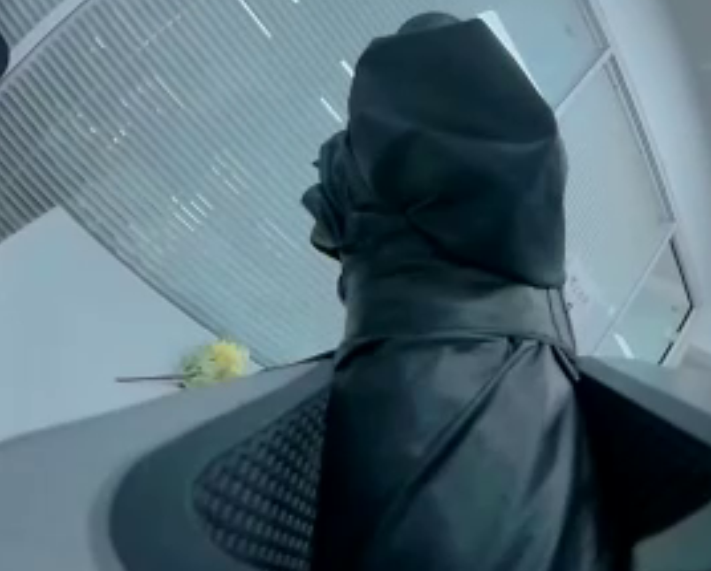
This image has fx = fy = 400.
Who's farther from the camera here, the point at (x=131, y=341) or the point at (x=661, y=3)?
point at (x=661, y=3)
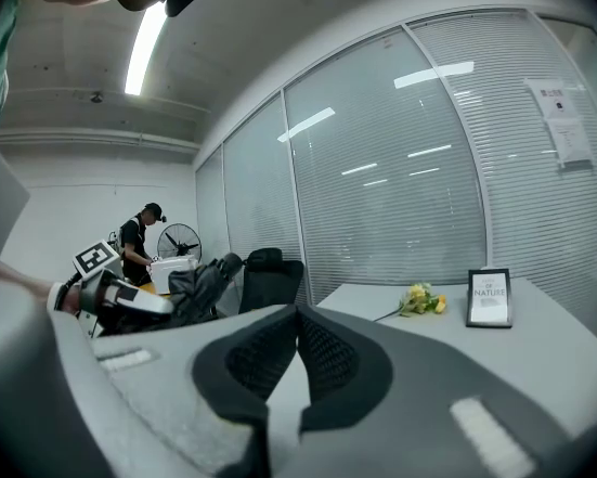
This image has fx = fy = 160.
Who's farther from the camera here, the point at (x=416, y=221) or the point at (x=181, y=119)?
point at (x=181, y=119)
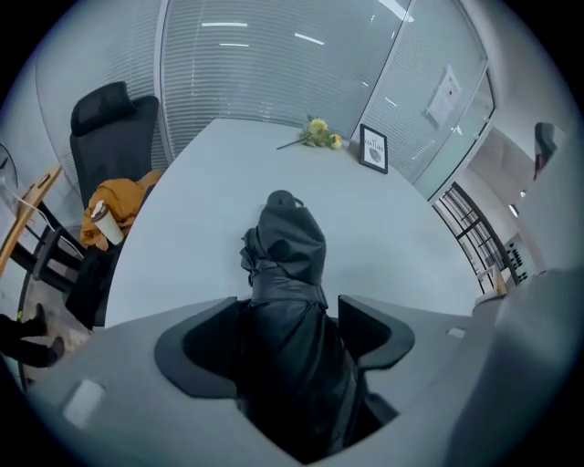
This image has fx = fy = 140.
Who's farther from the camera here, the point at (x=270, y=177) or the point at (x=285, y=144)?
point at (x=285, y=144)
